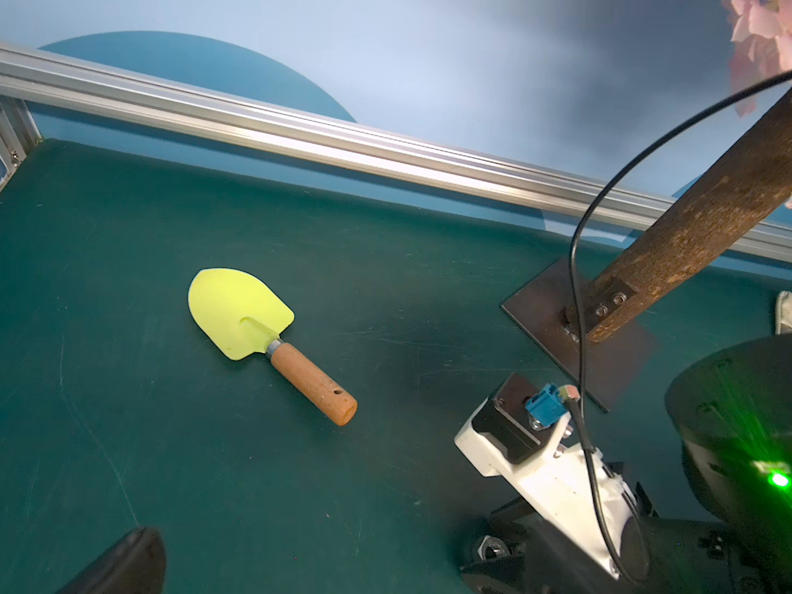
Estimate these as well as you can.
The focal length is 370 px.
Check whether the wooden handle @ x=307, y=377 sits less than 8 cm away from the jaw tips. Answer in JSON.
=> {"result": false}
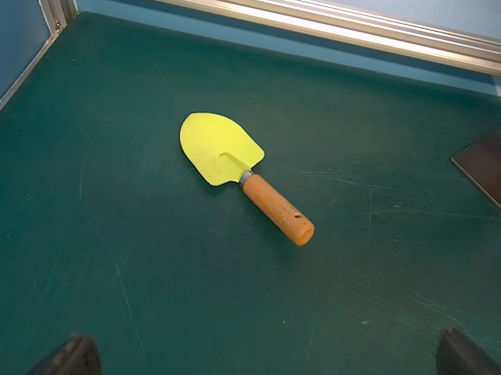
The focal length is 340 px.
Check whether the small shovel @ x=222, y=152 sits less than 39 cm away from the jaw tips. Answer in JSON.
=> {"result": true}
